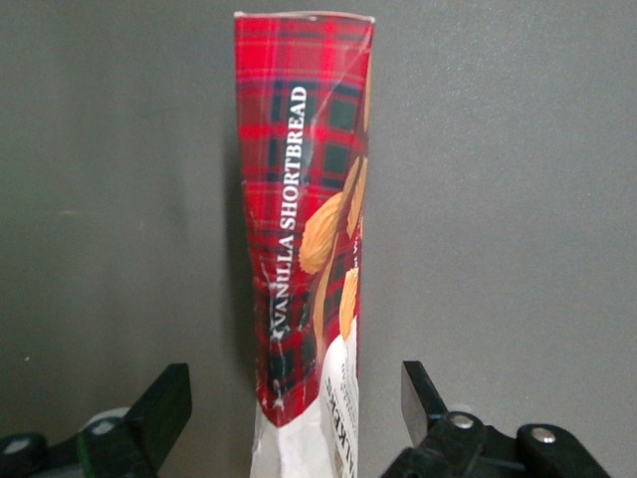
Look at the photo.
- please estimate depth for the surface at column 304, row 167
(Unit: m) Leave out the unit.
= 0.107
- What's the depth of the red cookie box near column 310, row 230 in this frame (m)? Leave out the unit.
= 0.111
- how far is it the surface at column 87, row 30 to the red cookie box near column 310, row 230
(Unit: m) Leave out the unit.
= 0.195
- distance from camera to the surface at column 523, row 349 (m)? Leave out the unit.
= 0.224
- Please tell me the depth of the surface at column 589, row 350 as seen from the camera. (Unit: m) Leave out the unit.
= 0.222
